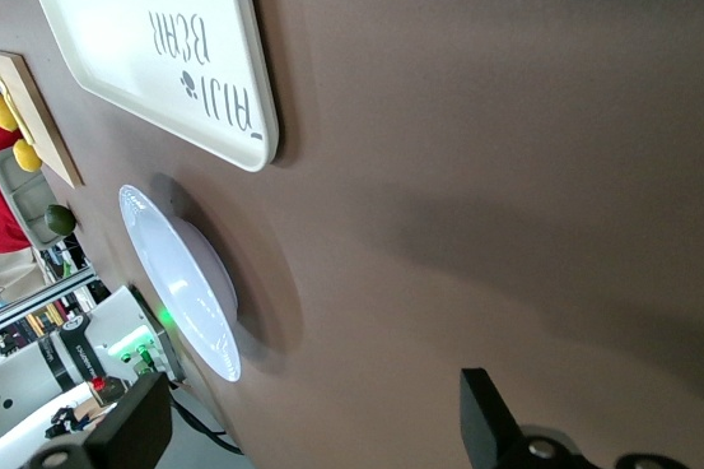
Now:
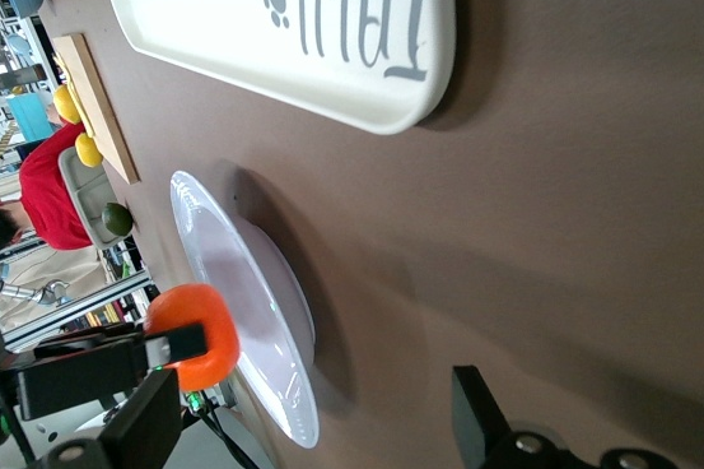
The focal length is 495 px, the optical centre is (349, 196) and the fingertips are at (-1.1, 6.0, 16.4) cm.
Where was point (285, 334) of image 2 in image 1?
[214, 303]
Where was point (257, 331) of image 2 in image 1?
[195, 304]
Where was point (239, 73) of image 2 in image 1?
[167, 121]
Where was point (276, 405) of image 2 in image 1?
[211, 355]
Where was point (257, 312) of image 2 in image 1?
[194, 290]
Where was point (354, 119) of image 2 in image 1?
[236, 161]
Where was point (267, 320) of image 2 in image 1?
[202, 294]
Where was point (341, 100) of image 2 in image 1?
[229, 147]
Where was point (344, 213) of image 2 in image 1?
[242, 213]
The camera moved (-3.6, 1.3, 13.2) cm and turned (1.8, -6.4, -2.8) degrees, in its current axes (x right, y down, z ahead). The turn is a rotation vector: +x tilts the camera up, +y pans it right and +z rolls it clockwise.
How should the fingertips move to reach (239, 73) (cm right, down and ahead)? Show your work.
Same point in image 1: (167, 121)
Lens distortion: small
With the camera's turn undone = (167, 121) rotated by (-1.8, 6.4, 2.8) degrees = (231, 132)
Shift in y = 132 − 73 = 59 px
Pixels from centre = 132 − 196 = -64 px
Depth = (focal length × move down − pixels from centre × move ahead) ÷ shift = (495 × 1.3 − (-64) × 13.2) ÷ 59 = (643.5 − (-844.8)) ÷ 59 = 1488.3 ÷ 59 = 25.2 cm
Right of the camera = (x − centre x) × depth ÷ focal length = (239 − 349) × 25.2 ÷ 495 = -5.6 cm
Down from the camera = (y − centre y) × depth ÷ focal length = (73 − 196) × 25.2 ÷ 495 = -6.3 cm
From the fingertips = (right, down, depth) − fingertips = (-5.6, -6.3, 25.2) − (-1.1, 6.0, 16.4) = (-4.5, -12.3, 8.8) cm
Between the fingers? no
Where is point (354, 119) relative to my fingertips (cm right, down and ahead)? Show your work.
Same point in image 1: (236, 161)
Lens distortion: small
With the camera's turn undone = (236, 161) rotated by (-1.8, 6.4, 2.8) degrees = (295, 173)
Shift in x = 295 − 354 = -59 px
Pixels from centre = 295 − 349 = -54 px
Depth = (focal length × move right − pixels from centre × move ahead) ÷ shift = (495 × (-3.6) − (-54) × 13.2) ÷ (-59) = (-1782 − (-712.8)) ÷ (-59) = -1069.2 ÷ (-59) = 18.1 cm
Right of the camera = (x − centre x) × depth ÷ focal length = (354 − 349) × 18.1 ÷ 495 = 0.2 cm
Down from the camera = (y − centre y) × depth ÷ focal length = (119 − 196) × 18.1 ÷ 495 = -2.8 cm
From the fingertips = (right, down, depth) − fingertips = (0.2, -2.8, 18.1) − (-1.1, 6.0, 16.4) = (1.3, -8.8, 1.7) cm
Between the fingers? no
